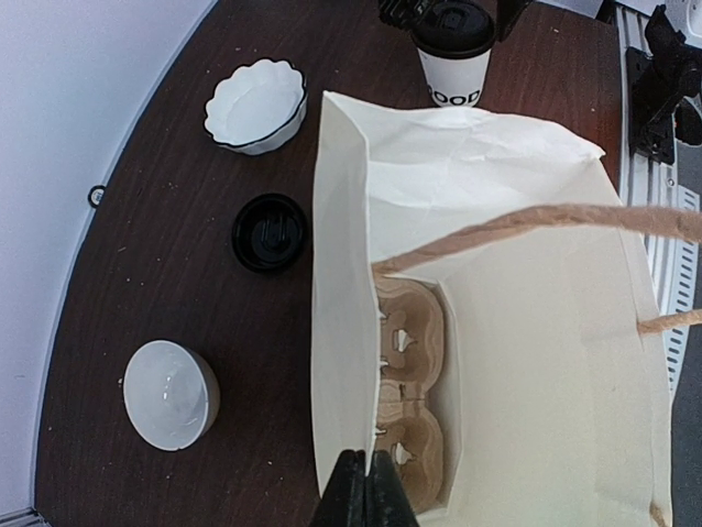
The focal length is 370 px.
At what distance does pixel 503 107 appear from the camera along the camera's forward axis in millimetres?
403

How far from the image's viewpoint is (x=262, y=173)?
440 mm

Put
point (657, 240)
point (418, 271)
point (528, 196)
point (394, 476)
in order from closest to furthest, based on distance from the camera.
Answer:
point (394, 476)
point (528, 196)
point (418, 271)
point (657, 240)

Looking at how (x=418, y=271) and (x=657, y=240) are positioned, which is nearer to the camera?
(x=418, y=271)

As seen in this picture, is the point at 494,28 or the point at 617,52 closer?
the point at 494,28

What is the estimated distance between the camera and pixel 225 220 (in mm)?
435

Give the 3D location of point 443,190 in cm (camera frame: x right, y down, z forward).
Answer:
(4.5, -3.5, 17.3)

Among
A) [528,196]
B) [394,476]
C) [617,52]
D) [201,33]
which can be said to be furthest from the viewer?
[201,33]

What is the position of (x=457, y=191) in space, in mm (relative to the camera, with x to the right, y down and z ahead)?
(51, -35, 173)

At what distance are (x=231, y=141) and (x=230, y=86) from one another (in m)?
0.08

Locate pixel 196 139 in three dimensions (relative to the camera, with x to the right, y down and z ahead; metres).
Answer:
(-0.220, -0.177, 0.477)

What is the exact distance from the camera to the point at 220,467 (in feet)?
1.21

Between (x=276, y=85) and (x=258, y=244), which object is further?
(x=276, y=85)

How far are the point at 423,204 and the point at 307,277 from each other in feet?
0.76

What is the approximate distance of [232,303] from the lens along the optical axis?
1.341 ft

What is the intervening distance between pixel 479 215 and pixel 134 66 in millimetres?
616

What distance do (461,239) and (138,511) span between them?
52.7cm

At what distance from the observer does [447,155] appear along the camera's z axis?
0.14 meters

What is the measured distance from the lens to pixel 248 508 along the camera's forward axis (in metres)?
0.35

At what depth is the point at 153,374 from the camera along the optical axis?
0.36 meters

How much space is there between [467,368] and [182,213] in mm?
389

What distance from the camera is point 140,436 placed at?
39.4 cm

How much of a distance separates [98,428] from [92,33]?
58.3 centimetres
